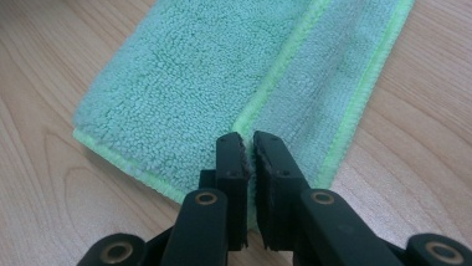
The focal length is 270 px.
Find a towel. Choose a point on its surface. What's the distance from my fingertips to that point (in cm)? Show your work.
Where the fingertips would meet: at (244, 154), depth ≈ 11.2 cm
Towel: at (244, 61), depth ≈ 12.8 cm
Forward = object depth − fingertip depth = 12.8 − 11.2 = 1.6 cm
Right of the fingertips ≈ 0.1 cm
Down from the fingertips ≈ -4.3 cm
Total distance = √(forward² + right² + down²) = √(1.6² + 0.1² + (-4.3)²) = 4.6 cm
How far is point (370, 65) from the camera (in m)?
0.12
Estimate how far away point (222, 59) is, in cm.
13.0
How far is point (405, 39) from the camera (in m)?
0.13
